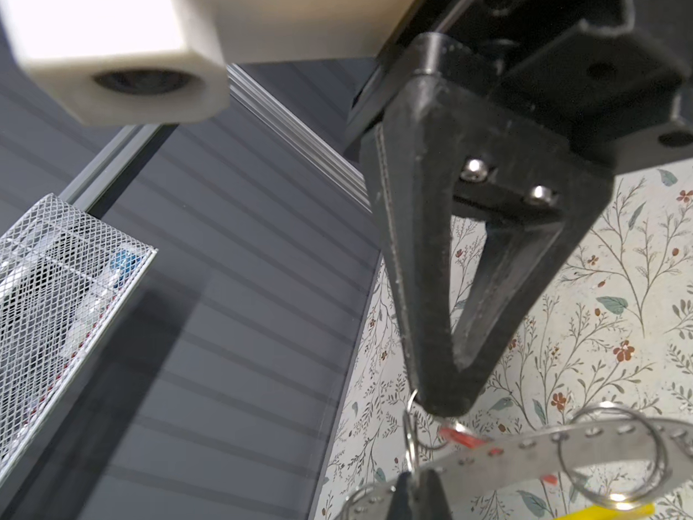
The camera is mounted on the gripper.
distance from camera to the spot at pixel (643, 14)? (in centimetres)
Approx. 6.2 cm

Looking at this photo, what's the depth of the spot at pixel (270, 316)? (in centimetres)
Approx. 67.0 cm

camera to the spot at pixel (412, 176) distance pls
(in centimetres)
Approx. 8.7 cm

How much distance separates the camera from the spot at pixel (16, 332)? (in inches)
Approx. 17.1 in

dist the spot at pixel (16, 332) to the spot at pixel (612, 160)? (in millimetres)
Approx. 528 mm

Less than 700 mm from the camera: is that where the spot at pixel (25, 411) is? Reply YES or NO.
YES

